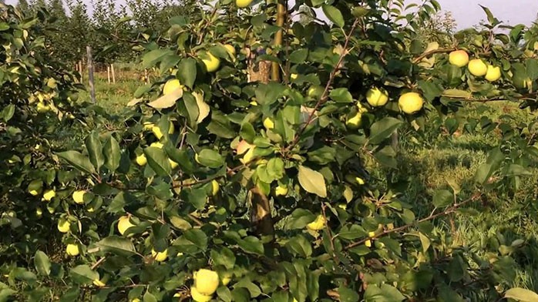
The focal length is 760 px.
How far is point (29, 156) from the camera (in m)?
3.039
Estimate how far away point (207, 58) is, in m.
2.106
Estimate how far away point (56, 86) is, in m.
3.185
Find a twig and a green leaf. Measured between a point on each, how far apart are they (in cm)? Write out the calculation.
Twig: pixel (417, 222), depth ~ 209.2 cm
Green leaf: pixel (115, 246), depth ~ 207.0 cm
Difference across the image ~ 82.6 cm
Depth difference = 209.2 - 207.0 = 2.2 cm
Straight-line distance = sqrt(difference across the image**2 + depth difference**2) = sqrt(82.6**2 + 2.2**2) = 82.6 cm
